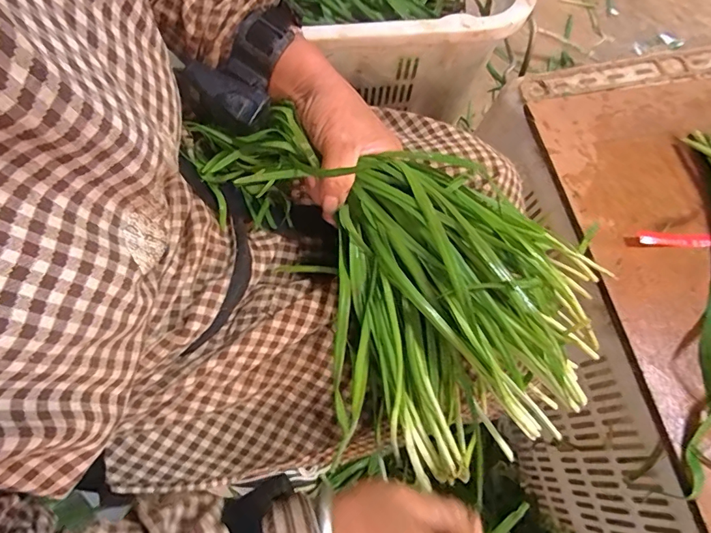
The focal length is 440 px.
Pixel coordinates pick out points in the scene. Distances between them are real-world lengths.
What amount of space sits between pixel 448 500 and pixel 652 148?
1.306 feet

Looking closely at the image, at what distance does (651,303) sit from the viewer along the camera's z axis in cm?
40.7

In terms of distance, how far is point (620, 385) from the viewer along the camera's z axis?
16.38 inches

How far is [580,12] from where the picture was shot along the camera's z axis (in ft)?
3.646

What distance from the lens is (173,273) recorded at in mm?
299

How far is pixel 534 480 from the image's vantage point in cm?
57.5

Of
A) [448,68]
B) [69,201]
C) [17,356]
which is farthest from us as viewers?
[448,68]

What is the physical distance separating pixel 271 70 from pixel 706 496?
45.2cm

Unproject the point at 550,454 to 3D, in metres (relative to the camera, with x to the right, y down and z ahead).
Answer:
(0.221, 0.216, 0.528)

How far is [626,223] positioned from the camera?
435 mm

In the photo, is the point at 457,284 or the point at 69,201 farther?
the point at 457,284

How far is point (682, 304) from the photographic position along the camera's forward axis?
40.6cm

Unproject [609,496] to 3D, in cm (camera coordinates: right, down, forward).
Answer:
(24.0, 22.0, 44.4)

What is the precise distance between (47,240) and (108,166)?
4.1 cm

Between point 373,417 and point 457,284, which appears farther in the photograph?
point 373,417

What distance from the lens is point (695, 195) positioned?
0.448 meters

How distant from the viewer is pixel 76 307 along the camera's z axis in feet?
0.603

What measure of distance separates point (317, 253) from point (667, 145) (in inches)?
14.77

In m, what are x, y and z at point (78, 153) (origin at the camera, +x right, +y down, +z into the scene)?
(-0.112, -0.045, 0.168)

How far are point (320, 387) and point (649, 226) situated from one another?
341mm

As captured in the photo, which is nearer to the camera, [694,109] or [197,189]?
[197,189]

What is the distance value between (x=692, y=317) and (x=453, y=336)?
238 millimetres

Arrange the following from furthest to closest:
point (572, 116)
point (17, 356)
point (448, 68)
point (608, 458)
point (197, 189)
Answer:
point (448, 68)
point (572, 116)
point (608, 458)
point (197, 189)
point (17, 356)
